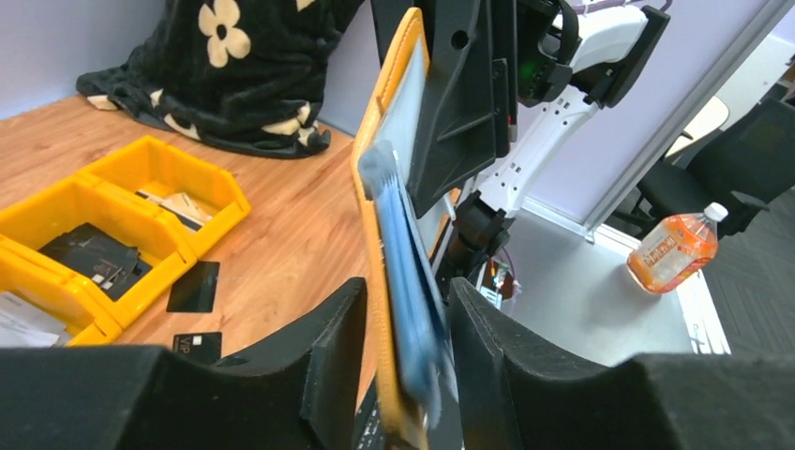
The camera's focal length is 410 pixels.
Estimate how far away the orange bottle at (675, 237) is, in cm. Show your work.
Actual span ≈ 10.8 cm
Opposite edges: (662, 220), (699, 268)
Span in the image = √((699 - 662)² + (268 - 220)²) = 61 px
Depth = focal length × actual span / span in the image = 410 × 10.8 / 61 = 72.6 cm
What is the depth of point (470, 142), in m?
0.211
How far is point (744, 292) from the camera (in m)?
2.500
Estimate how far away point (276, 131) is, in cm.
74.9
